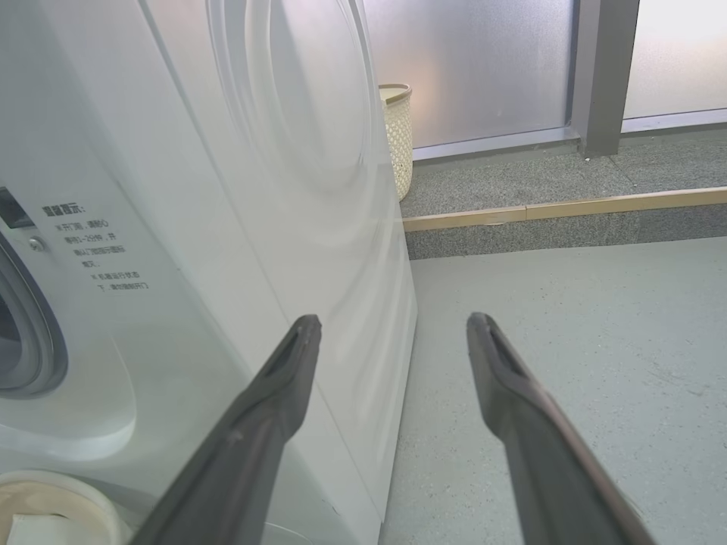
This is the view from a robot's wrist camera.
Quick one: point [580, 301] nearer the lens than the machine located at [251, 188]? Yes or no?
No.
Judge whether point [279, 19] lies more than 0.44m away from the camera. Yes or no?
No.
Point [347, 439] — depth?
I'd estimate 37.0cm.
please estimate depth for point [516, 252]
It's 89.4cm away.
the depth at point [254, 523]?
About 6.6cm.
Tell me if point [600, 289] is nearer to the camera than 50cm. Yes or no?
No.
